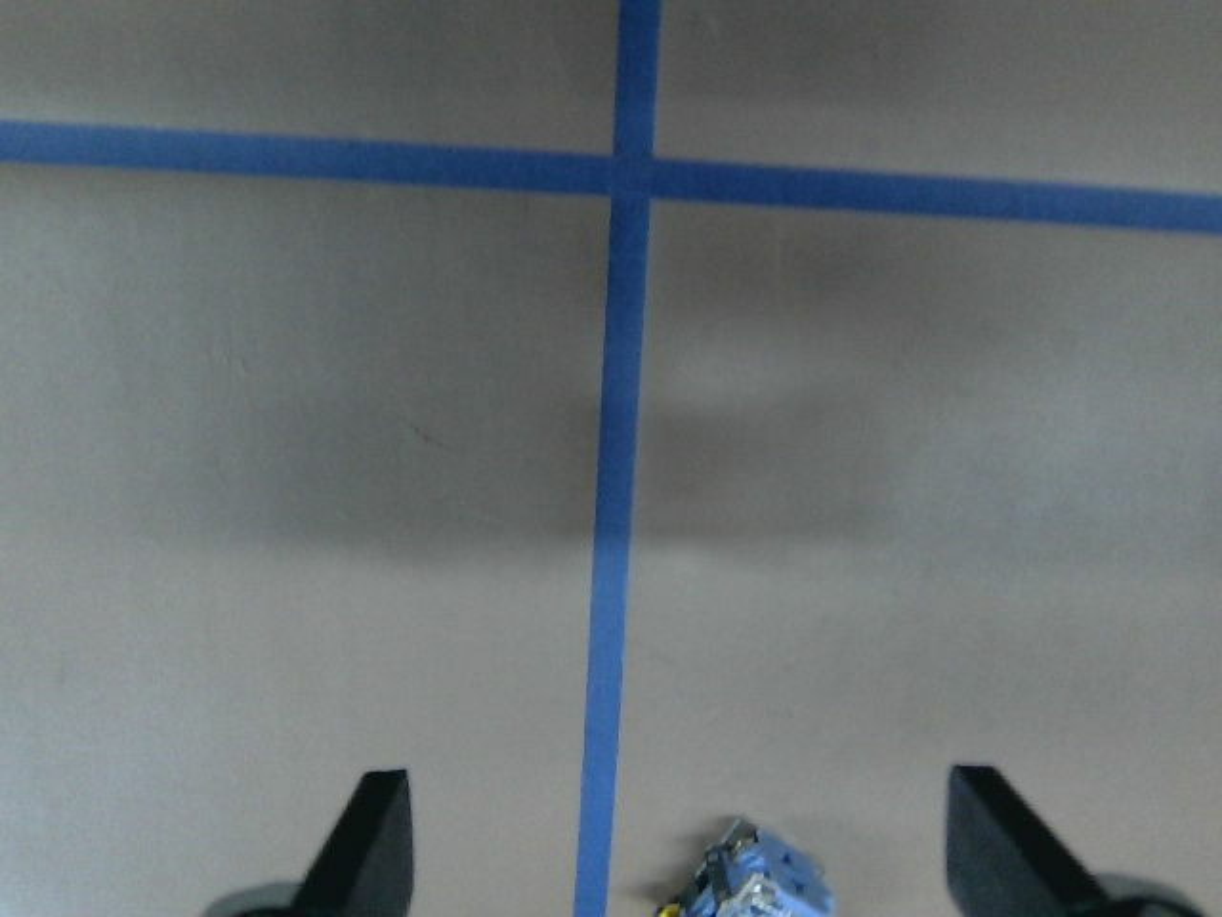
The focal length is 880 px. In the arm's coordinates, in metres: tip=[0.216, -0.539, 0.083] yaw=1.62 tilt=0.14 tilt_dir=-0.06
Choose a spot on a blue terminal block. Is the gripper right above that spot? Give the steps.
Blue terminal block: pixel (749, 877)
Where the gripper would land: (666, 598)
Offset right in the picture ≈ 0.023 m
Offset up in the picture ≈ -0.074 m
Picture right, in the arm's axes = (cos(yaw), sin(yaw)) = (cos(1.62), sin(1.62)) = (-0.049, 0.999)
Picture up, in the arm's axes = (-sin(yaw), cos(yaw)) = (-0.999, -0.049)
Move = offset right × picture right + offset up × picture up = 0.023 × (-0.049, 0.999) + (-0.074) × (-0.999, -0.049) = (0.073, 0.027) m
Goal = tip + move = (0.216, -0.539) + (0.073, 0.027) = (0.289, -0.512) m
Distance to move = √(0.073² + 0.027²) = 0.078 m
Lined up (within 0.02 m)? 0.078 ≥ 0.02, so no
